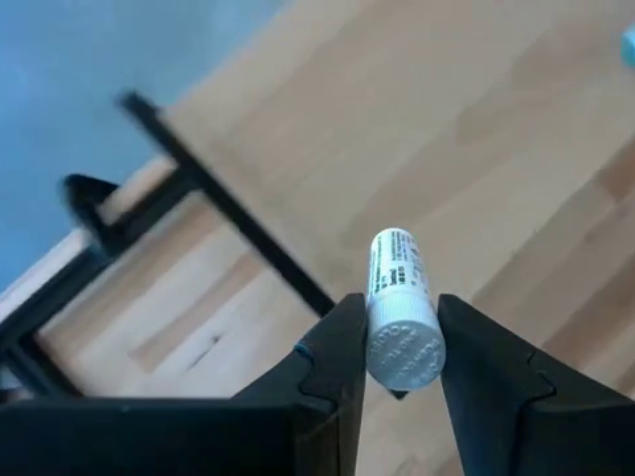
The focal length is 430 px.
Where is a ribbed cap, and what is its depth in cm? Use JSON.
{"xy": [398, 304], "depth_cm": 9.5}
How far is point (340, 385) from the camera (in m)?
0.06
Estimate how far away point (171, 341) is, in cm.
37.9
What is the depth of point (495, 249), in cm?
24.3
